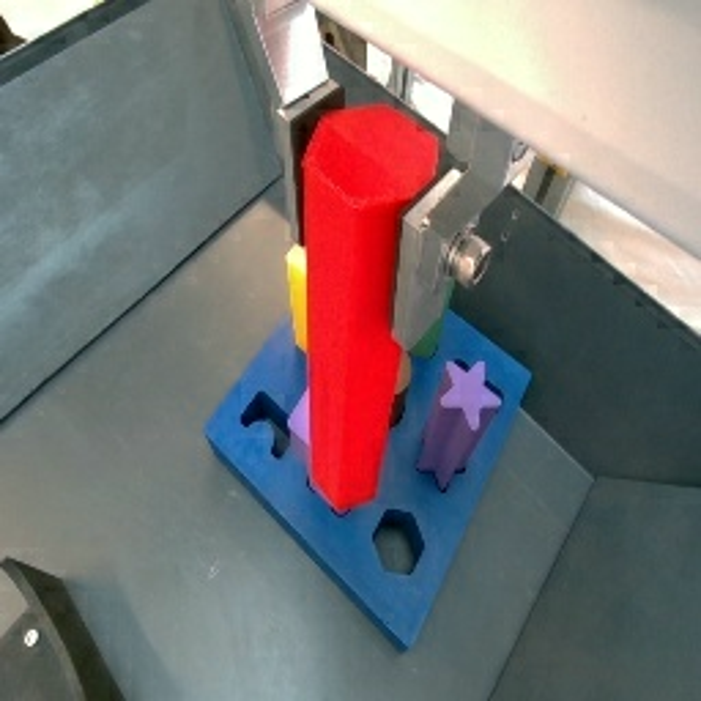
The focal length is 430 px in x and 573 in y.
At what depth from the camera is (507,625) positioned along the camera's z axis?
1.254 ft

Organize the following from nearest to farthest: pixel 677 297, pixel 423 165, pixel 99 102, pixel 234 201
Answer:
1. pixel 423 165
2. pixel 677 297
3. pixel 99 102
4. pixel 234 201

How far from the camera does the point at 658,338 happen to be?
1.145ft

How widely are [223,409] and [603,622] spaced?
351 millimetres

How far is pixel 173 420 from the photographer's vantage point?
451 mm

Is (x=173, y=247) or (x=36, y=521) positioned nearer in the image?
(x=36, y=521)

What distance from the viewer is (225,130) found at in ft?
1.80

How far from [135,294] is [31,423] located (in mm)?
147

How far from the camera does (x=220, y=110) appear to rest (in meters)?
0.55

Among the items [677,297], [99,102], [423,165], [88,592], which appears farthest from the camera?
[99,102]

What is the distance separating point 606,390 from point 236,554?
1.196 ft

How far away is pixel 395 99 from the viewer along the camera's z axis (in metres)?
0.43

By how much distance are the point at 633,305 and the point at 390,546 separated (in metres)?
0.26

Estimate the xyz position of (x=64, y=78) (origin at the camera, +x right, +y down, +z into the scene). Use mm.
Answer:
(-301, -221, 457)

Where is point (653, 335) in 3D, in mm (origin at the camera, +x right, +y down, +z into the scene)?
(258, -9, 351)

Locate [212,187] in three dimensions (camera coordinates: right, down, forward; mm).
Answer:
(-167, -156, 544)

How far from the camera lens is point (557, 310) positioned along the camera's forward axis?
1.318 feet

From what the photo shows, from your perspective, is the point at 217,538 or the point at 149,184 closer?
the point at 217,538

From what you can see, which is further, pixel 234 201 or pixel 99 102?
pixel 234 201

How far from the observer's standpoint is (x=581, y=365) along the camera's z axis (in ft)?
1.32

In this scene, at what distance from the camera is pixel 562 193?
41.9 cm

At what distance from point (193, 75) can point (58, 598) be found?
0.45 meters

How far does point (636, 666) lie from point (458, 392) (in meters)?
0.20
